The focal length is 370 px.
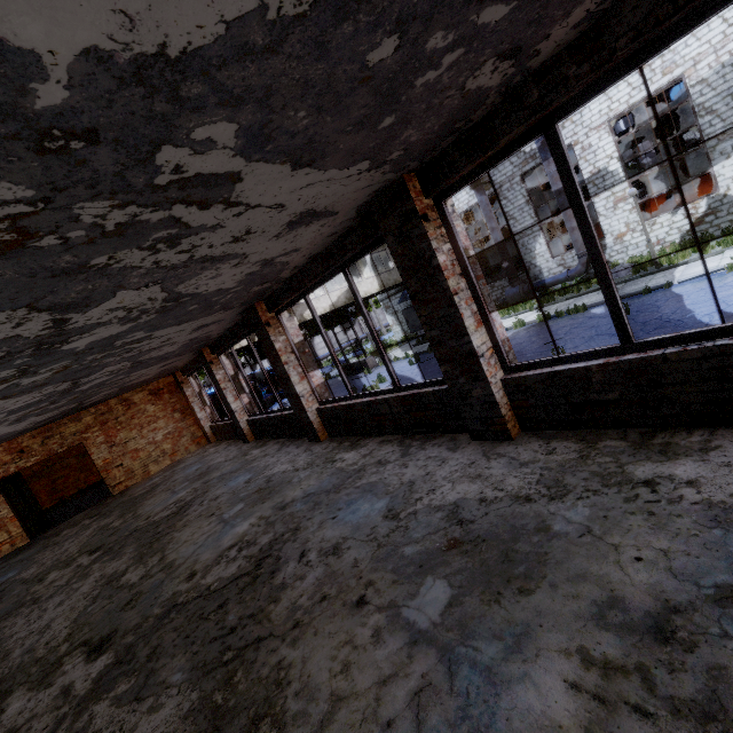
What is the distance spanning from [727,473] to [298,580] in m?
3.54

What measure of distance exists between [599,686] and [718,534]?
1185mm

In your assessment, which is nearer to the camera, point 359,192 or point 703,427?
point 703,427

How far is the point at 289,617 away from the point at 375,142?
3923 mm

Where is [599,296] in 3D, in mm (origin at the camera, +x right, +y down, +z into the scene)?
(9594, -2899, 15086)

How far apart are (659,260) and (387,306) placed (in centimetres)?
2012

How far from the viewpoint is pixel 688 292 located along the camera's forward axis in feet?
34.7

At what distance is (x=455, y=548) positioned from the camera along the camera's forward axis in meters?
2.99

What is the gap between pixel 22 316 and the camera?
3084mm

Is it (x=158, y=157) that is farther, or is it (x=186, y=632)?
(x=186, y=632)

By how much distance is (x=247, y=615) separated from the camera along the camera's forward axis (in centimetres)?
333

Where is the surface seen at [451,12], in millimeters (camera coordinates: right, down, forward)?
(429, -1780, 1841)

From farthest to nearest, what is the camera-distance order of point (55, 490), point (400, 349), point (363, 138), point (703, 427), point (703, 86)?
point (400, 349) → point (55, 490) → point (703, 86) → point (703, 427) → point (363, 138)

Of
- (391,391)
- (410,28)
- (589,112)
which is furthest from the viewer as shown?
(589,112)

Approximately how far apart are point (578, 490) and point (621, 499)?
32 cm

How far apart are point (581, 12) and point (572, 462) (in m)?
3.38

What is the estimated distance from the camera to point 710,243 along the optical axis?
51.1ft

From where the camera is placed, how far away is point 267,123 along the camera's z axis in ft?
6.70

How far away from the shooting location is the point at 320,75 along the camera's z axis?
1858mm

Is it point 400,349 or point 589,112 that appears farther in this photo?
point 400,349

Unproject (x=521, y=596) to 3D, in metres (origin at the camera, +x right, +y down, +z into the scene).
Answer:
(0.98, 1.45, 2.32)

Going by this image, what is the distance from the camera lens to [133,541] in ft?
22.9

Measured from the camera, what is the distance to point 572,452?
139 inches
